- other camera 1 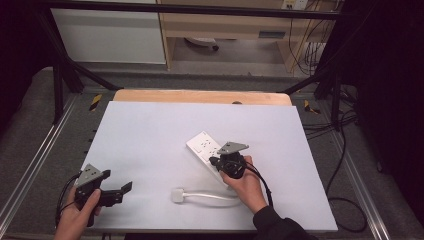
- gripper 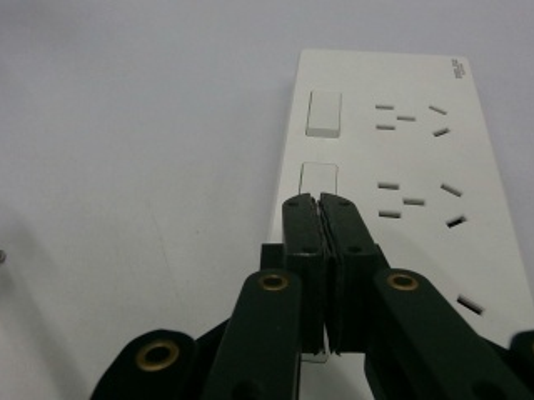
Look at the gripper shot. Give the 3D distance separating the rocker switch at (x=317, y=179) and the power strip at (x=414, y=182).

Roughly 0.037 m in a straight line.

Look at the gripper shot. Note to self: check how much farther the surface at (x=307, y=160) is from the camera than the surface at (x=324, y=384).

That's about 0.051 m.

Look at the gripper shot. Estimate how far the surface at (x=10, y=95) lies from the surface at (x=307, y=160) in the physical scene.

roughly 0.188 m

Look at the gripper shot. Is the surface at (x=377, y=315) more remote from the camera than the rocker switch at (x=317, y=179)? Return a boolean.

false

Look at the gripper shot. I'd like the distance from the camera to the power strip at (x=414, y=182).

Somewhere near 0.135 m.

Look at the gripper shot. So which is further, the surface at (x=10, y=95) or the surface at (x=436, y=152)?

Farther: the surface at (x=10, y=95)

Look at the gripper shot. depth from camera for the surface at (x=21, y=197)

Roughly 0.174 m from the viewpoint.

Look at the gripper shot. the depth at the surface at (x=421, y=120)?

0.153 m from the camera.

